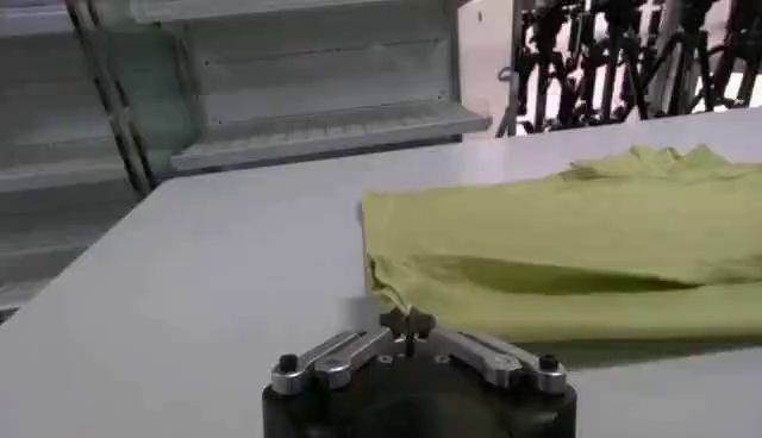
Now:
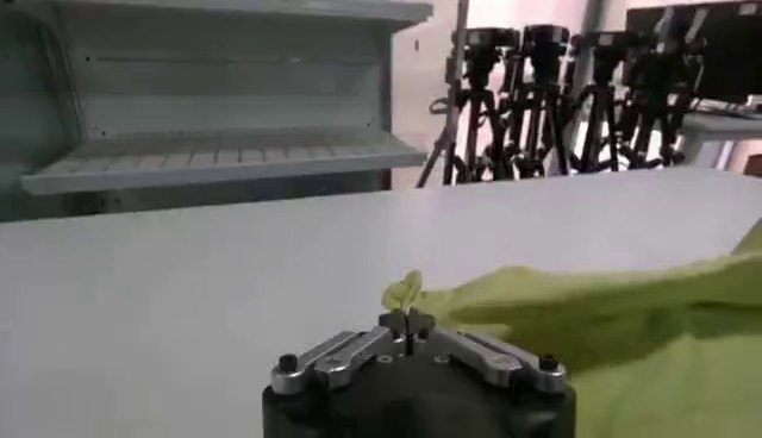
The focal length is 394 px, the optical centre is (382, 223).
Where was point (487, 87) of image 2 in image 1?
[556, 48]
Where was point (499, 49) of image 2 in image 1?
[566, 8]
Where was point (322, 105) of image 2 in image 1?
[395, 83]
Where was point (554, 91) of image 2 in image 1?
[631, 44]
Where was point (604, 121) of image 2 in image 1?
[695, 71]
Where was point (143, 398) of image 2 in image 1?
[273, 255]
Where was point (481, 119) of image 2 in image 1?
[547, 81]
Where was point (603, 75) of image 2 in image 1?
[692, 21]
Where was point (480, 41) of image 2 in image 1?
[545, 3]
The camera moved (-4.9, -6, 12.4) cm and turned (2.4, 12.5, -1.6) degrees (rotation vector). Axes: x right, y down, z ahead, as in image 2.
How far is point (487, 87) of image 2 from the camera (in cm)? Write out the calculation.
Same point in image 1: (556, 48)
Lens distortion: small
With the camera's turn undone = (556, 48) rotated by (-2.4, -12.5, 1.6) degrees = (463, 82)
Parallax in x = 463 - 487 = -24 px
Pixels from centre = 463 - 382 = 81 px
Depth = (focal length × move right - pixels from centre × move ahead) / parallax = (394 × (-4.9) - 81 × 12.4) / (-24) = (-1930.6 - 1004.4) / (-24) = -2935 / (-24) = 122.3 cm
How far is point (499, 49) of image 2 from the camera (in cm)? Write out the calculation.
Same point in image 1: (566, 8)
Lens distortion: small
With the camera's turn undone = (566, 8) rotated by (-2.4, -12.5, 1.6) degrees = (472, 47)
Parallax in x = 472 - 499 = -27 px
Pixels from centre = 472 - 382 = 90 px
Depth = (focal length × move right - pixels from centre × move ahead) / parallax = (394 × (-4.9) - 90 × 12.4) / (-27) = (-1930.6 - 1116) / (-27) = -3046.6 / (-27) = 112.8 cm
